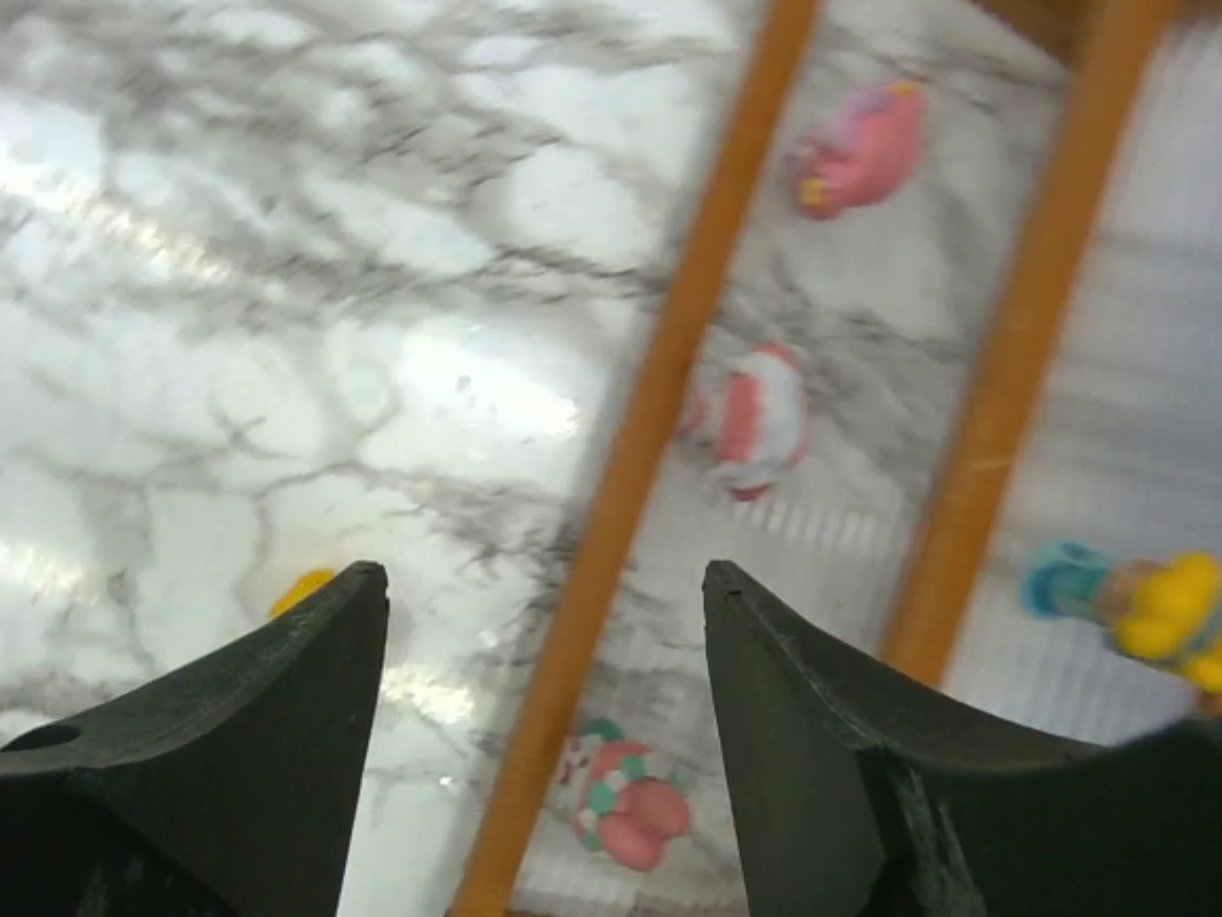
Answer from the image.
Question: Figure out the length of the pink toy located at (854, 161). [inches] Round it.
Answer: 2 inches.

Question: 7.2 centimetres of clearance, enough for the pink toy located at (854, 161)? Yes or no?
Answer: Yes.

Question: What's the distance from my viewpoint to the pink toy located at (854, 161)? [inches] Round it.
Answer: 12 inches.

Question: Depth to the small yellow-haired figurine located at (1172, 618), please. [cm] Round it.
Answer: 19 centimetres.

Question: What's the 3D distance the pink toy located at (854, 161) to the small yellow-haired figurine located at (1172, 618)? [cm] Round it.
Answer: 19 centimetres.

